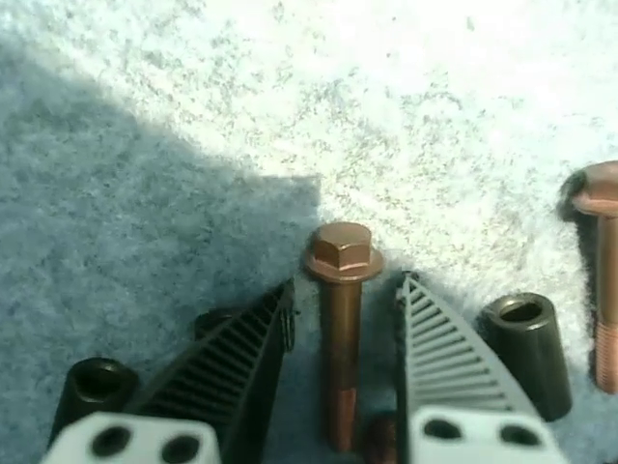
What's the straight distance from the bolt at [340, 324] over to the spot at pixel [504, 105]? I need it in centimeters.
Approx. 7.2 cm.
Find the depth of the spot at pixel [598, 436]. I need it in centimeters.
Approx. 14.7 cm.
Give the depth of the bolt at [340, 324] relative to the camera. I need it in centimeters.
Approx. 11.8 cm.
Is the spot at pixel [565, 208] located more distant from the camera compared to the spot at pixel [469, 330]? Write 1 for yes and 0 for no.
1
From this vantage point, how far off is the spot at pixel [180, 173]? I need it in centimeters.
Approx. 11.2 cm.
